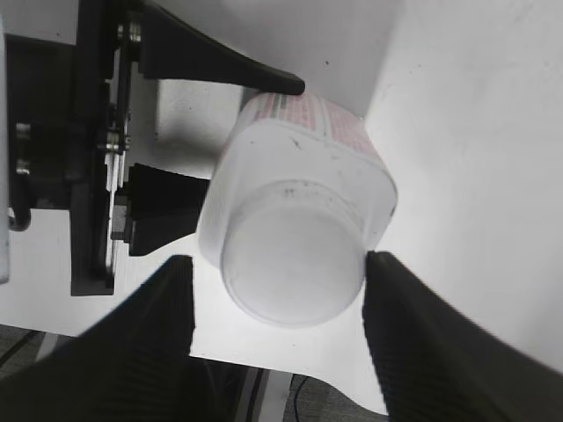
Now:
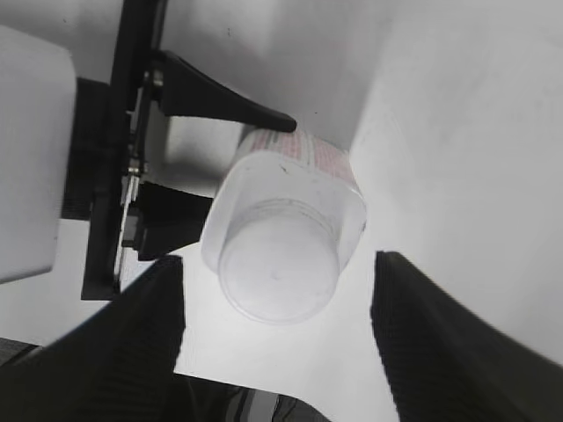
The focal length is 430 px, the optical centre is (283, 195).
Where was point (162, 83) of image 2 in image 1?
[140, 39]
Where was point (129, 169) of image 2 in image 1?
[107, 146]
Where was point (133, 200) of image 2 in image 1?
[119, 185]
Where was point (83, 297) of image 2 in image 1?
[73, 293]
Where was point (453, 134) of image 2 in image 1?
[488, 90]
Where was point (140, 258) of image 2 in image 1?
[131, 254]
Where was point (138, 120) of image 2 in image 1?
[118, 88]
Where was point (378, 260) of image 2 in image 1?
on the gripper
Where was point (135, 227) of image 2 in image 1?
[124, 217]
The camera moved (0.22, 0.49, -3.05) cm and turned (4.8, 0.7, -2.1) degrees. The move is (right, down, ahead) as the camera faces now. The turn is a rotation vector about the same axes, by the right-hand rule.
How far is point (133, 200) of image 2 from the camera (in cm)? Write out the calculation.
In image 1: (119, 185)
Lens distortion: small
Without the rotation = (119, 185) rotated by (-4.8, -0.7, 2.1) degrees = (113, 215)
Shift in x = 113 - 133 = -20 px
Pixels from centre = 113 - 283 = -170 px
Depth = (focal length * move right - pixels from centre * move ahead) / shift = (430 * 0.22 - (-170) * (-3.05)) / (-20) = (94.6 - 518.5) / (-20) = -423.9 / (-20) = 21.2 cm
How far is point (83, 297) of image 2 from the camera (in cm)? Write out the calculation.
In image 1: (73, 293)
Lens distortion: small
Without the rotation = (73, 293) rotated by (-4.8, -0.7, 2.1) degrees = (57, 324)
Shift in y = 324 - 297 = 27 px
Pixels from centre = 324 - 195 = 129 px
Depth = (focal length * move down - pixels from centre * move ahead) / shift = (430 * 0.49 - 129 * (-3.05)) / 27 = (210.7 - (-393.45)) / 27 = 604.15 / 27 = 22.4 cm
